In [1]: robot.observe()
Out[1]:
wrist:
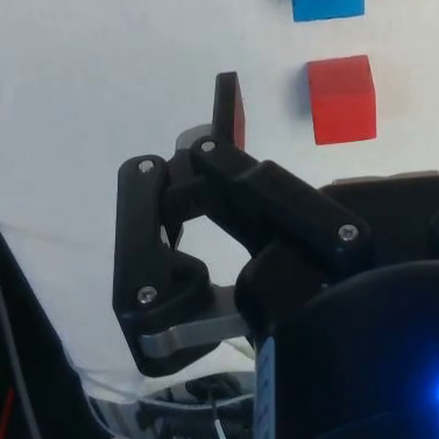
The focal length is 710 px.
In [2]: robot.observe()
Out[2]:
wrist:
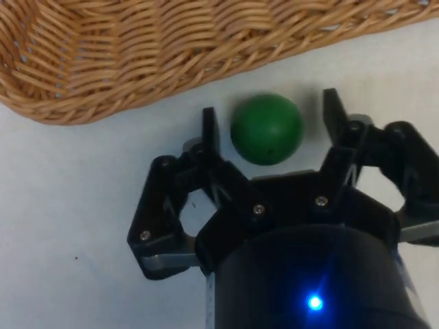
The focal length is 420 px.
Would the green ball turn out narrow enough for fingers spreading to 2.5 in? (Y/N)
Y
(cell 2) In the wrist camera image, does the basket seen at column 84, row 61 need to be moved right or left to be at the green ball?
Right
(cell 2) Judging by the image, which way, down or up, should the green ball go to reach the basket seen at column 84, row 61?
Up
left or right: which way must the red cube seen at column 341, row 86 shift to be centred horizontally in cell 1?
Left
